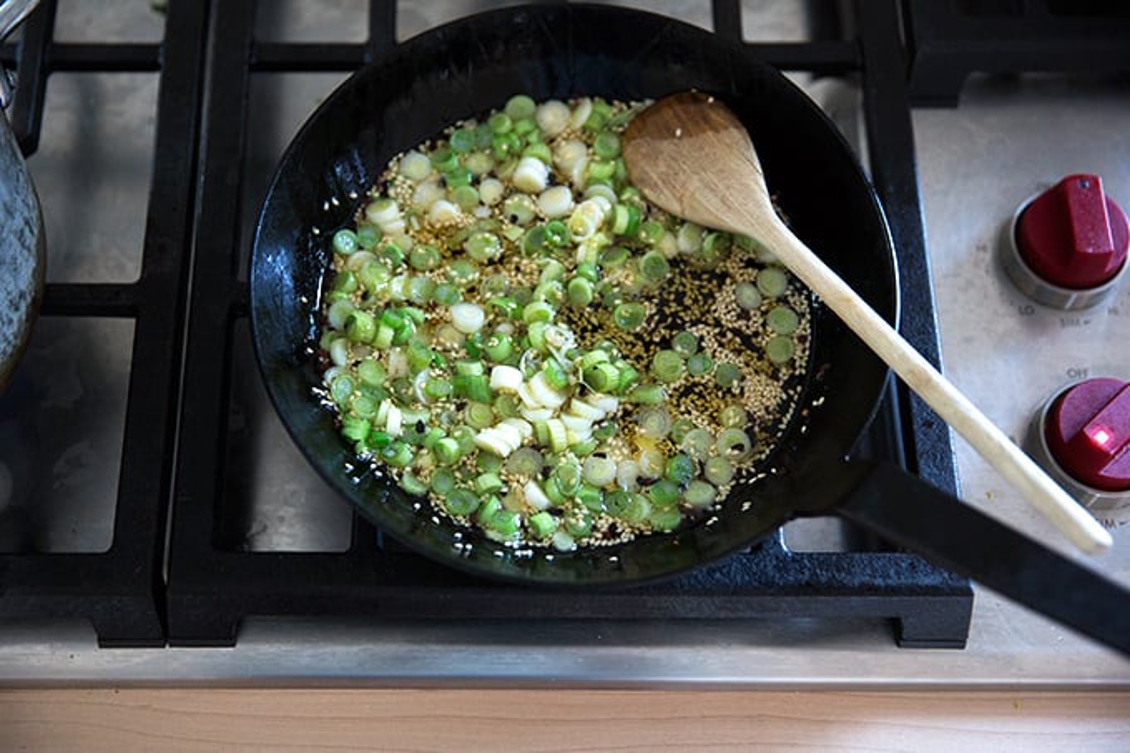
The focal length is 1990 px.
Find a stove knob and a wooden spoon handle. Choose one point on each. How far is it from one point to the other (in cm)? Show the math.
Stove knob: at (1067, 243), depth: about 91.7 cm
Wooden spoon handle: at (938, 391), depth: about 82.4 cm
Offset across the image: about 10.2 cm
Depth offset = 91.7 - 82.4 = 9.3 cm
Total distance = sqrt(offset across the image^2 + depth offset^2) = sqrt(10.2^2 + 9.3^2) = 13.8 cm
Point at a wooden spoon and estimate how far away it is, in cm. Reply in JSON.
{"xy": [740, 201], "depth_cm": 92.8}
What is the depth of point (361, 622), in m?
0.90
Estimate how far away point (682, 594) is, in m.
0.87
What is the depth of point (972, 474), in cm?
92.4
